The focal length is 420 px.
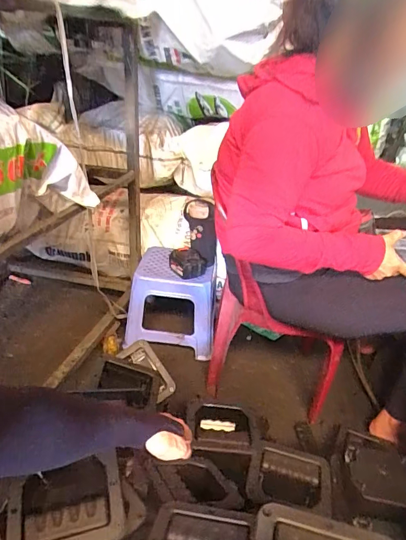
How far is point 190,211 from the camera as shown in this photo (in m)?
1.30

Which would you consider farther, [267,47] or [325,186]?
[267,47]

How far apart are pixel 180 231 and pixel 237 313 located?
55.1 cm

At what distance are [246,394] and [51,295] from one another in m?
0.83

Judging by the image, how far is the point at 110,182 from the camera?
1.34 metres

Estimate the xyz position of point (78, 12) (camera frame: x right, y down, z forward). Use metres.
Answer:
(-0.342, -0.705, 1.136)

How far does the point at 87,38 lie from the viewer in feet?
4.54

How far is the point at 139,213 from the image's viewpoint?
1.53m

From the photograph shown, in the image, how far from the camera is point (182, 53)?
1.25 metres

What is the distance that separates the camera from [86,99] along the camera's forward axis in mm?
2144

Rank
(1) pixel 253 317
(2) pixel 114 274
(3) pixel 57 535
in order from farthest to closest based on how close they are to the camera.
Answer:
(2) pixel 114 274
(1) pixel 253 317
(3) pixel 57 535

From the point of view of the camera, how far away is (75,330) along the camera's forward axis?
1.39m

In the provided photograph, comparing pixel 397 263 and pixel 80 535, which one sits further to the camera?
pixel 397 263

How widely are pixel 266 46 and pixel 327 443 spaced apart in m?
1.10

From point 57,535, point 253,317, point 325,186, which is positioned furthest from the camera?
point 253,317

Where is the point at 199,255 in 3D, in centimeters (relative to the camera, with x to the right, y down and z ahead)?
(-1.2, -4.5, 130.8)

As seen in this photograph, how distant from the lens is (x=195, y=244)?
4.401 feet

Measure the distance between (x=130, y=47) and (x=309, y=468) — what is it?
1336mm

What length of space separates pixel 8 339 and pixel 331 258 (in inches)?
42.24

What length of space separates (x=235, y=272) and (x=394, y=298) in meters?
0.34

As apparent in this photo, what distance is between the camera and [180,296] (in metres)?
1.21

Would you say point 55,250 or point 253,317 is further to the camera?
point 55,250

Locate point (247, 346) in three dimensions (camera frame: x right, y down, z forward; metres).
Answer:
(0.152, 0.260, 1.408)
